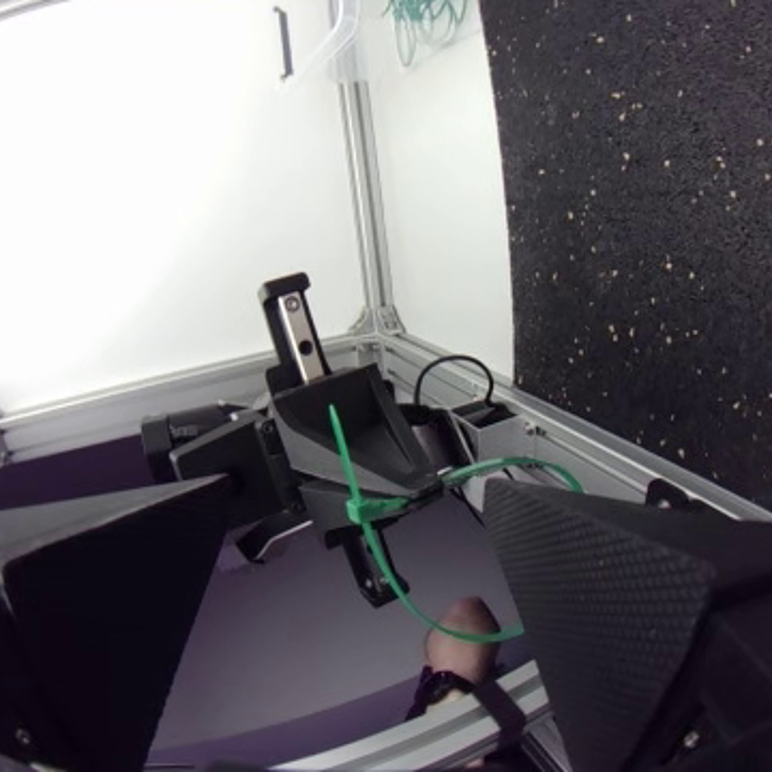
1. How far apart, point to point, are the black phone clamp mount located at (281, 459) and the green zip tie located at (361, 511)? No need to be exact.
That's roughly 9 cm.
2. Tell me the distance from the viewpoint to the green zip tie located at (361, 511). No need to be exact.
The depth is 13 cm.
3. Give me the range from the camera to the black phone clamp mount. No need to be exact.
22 cm, roughly.
